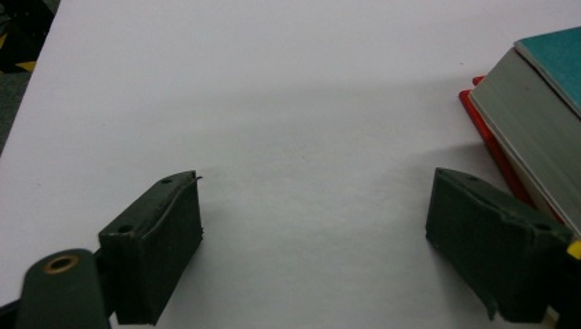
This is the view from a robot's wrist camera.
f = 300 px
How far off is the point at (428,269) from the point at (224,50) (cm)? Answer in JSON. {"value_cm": 12.8}
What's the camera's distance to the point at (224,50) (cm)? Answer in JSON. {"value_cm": 14.5}
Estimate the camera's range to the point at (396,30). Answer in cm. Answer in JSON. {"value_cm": 14.8}
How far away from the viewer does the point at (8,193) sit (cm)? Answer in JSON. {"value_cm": 11.2}
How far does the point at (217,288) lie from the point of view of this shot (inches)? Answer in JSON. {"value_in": 3.7}
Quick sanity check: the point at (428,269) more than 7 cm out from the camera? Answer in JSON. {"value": true}
